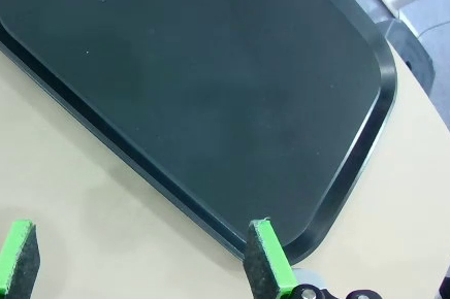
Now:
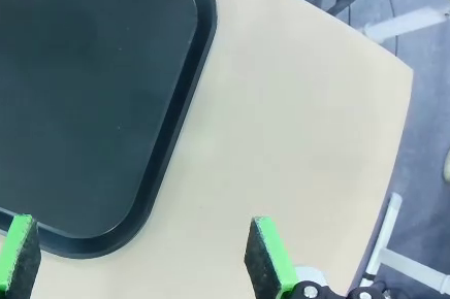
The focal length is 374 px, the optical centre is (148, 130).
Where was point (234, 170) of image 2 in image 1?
[372, 222]
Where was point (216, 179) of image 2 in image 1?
[359, 225]
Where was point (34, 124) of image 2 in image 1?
[248, 116]
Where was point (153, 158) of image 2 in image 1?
[331, 188]
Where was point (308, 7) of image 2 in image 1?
[435, 111]
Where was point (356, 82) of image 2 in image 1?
[448, 181]
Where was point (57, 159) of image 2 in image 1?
[258, 159]
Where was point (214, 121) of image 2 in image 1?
[370, 174]
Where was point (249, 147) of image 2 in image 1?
[384, 206]
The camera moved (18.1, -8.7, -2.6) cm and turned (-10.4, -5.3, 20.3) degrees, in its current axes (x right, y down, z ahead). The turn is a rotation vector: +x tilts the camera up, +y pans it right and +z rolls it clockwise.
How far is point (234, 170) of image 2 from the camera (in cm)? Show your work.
In image 1: (372, 222)
Lens distortion: too large to triangulate
Estimated depth ≈ 32.3 cm
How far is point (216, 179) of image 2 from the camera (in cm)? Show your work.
In image 1: (359, 225)
Lens distortion: too large to triangulate
Estimated depth ≈ 32.1 cm
